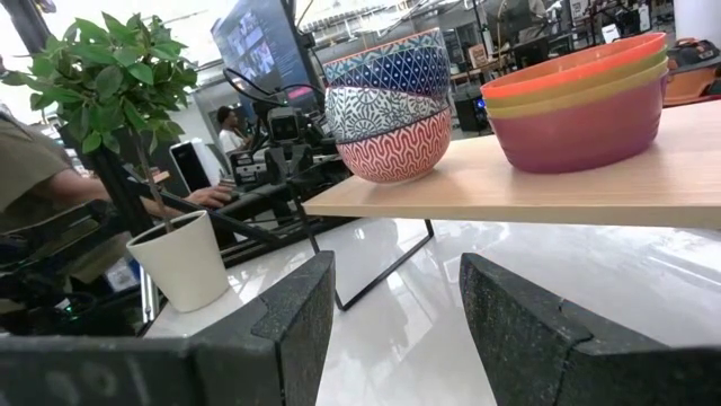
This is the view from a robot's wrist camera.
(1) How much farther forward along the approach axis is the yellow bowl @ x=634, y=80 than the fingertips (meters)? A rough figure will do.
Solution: In the pointing direction, the distance still to close between the jaws and the yellow bowl @ x=634, y=80 is 0.13 meters.
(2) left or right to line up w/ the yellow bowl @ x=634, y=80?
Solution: Compared with the jaws, the yellow bowl @ x=634, y=80 is off to the right.
